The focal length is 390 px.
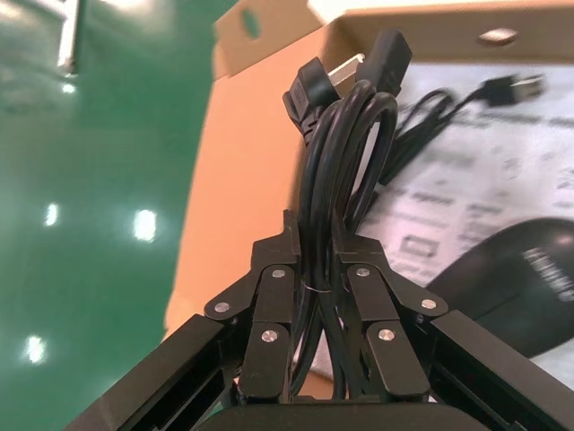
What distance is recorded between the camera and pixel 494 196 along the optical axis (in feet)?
0.76

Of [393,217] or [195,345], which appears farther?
[393,217]

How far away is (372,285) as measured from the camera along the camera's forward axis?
4.49 inches

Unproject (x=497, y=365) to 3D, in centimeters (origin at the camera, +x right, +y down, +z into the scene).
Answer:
(4.7, 3.3, 8.6)

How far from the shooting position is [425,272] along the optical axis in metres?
0.24

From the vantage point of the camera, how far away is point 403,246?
0.25 metres

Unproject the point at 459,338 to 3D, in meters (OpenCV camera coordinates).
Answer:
(0.042, 0.030, 0.094)

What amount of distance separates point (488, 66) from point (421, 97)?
43 millimetres

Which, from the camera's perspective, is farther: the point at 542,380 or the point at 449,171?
the point at 449,171

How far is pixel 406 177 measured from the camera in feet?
0.84

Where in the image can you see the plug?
[346,73]

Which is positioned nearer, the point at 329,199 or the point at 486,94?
the point at 329,199

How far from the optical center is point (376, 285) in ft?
0.37

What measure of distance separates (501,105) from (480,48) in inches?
1.44

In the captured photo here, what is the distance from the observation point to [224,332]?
100 millimetres

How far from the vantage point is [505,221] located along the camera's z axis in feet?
0.75

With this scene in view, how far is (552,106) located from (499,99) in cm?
2.8

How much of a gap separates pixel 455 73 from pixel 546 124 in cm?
6.3
